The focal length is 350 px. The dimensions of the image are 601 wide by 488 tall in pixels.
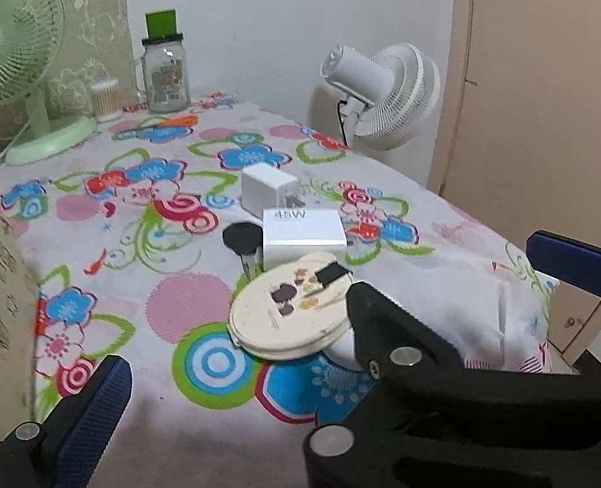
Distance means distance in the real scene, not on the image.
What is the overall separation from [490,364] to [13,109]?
0.774 meters

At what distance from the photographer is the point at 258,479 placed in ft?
0.423

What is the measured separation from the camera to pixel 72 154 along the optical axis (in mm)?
412

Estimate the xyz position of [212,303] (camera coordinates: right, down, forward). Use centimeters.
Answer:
(-5.5, 3.7, 21.2)

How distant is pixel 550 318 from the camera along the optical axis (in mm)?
220

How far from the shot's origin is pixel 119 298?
0.209 metres

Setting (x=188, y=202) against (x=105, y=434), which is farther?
(x=188, y=202)

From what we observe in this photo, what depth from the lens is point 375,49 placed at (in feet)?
2.961

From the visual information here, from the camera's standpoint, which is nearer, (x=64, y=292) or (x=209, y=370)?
(x=209, y=370)

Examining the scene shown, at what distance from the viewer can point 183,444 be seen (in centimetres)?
13.8

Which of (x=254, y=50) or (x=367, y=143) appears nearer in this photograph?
(x=254, y=50)

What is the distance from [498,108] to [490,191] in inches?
11.77

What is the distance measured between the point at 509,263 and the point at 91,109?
0.714 m

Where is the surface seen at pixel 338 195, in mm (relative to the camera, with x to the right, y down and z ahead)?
(36, -45, 325)

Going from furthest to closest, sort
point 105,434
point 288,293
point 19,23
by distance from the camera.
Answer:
point 19,23
point 288,293
point 105,434

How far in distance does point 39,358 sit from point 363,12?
40.28 inches

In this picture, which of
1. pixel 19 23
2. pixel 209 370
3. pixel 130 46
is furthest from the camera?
pixel 130 46

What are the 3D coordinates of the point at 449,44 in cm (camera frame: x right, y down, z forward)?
(55.7, -71.6, 103.2)

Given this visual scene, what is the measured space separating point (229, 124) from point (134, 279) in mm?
329

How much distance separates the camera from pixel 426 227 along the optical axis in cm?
29.4

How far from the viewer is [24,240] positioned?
0.253 metres

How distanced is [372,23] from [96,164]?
84.8 cm

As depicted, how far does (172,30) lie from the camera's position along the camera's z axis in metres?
0.473
